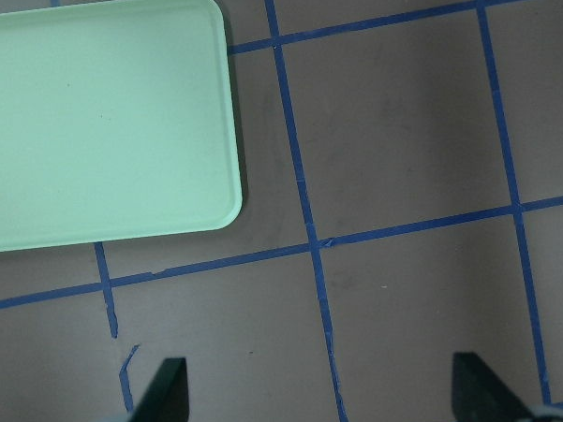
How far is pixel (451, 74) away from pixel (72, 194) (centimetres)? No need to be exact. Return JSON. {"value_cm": 45}
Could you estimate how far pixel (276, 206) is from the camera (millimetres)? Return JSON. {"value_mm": 498}
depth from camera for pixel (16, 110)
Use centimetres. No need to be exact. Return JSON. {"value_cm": 49}
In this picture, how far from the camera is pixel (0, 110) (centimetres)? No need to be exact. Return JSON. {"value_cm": 49}
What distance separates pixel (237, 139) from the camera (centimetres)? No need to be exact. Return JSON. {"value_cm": 49}
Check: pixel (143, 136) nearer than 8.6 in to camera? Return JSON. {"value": false}
